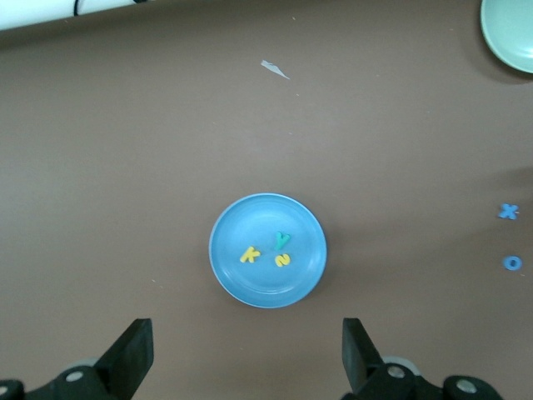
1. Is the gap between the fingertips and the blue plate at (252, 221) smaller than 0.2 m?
no
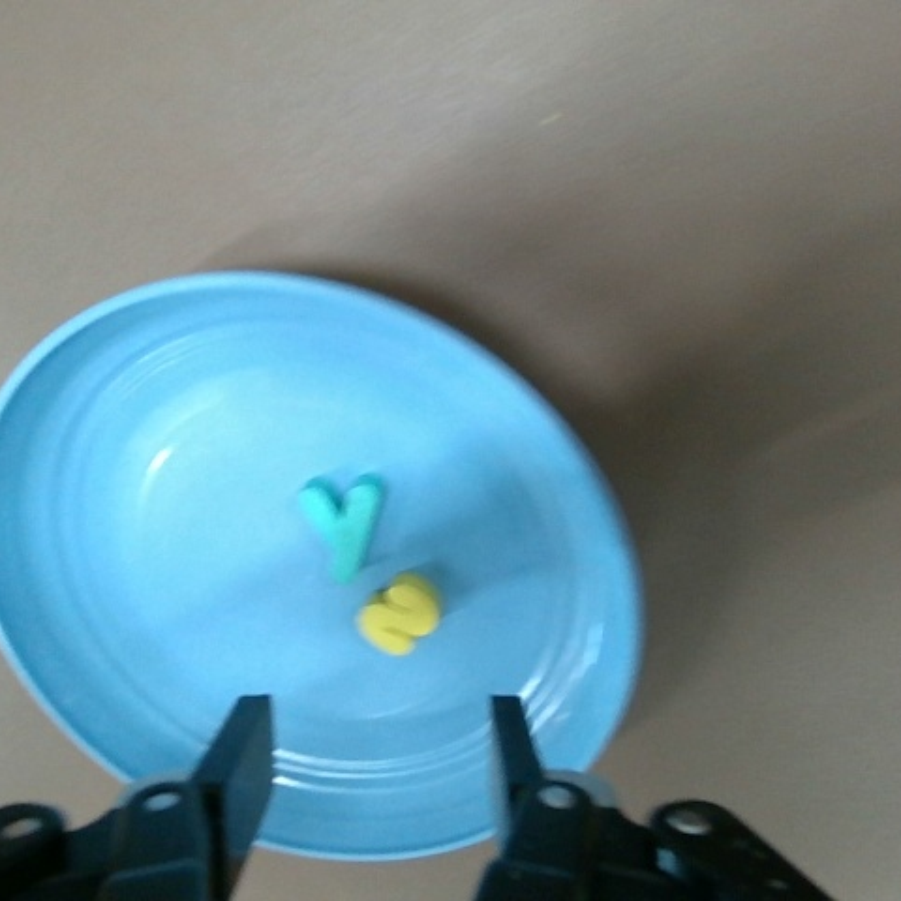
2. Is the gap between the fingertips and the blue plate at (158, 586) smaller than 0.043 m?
no
